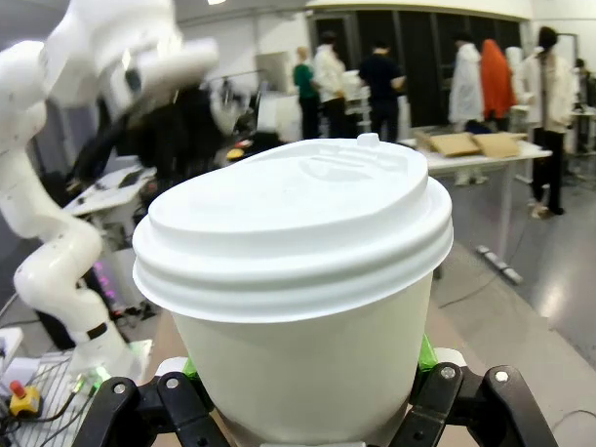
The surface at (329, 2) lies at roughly five hundred thirty-six centimetres from the camera.
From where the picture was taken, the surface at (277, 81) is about five hundred ninety-four centimetres away.
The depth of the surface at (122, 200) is two hundred four centimetres.
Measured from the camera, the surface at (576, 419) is one hundred five centimetres away.
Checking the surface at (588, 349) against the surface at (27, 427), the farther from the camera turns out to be the surface at (588, 349).
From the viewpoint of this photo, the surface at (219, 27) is five hundred forty-eight centimetres away.
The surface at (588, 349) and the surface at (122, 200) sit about two hundred eighty-nine centimetres from each other.
